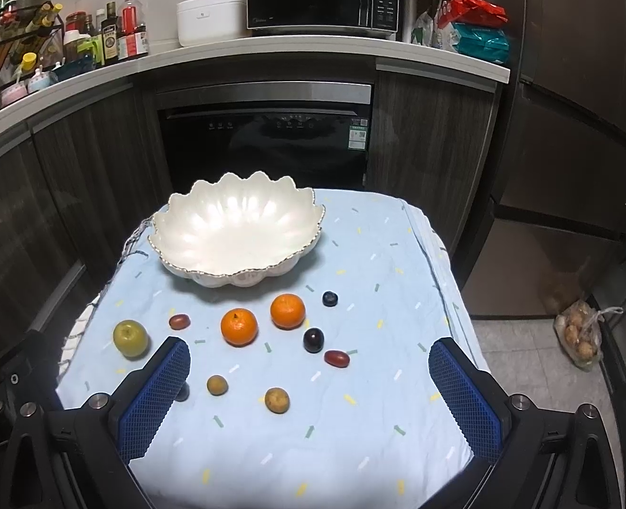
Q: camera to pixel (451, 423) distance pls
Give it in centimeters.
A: 25.3
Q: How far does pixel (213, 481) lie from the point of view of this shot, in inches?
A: 8.3
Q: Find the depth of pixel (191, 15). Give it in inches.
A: 25.5
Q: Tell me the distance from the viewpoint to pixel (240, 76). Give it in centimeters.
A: 60.4
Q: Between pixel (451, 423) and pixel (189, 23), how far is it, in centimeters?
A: 117.3
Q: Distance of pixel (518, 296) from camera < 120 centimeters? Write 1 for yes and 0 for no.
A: 1
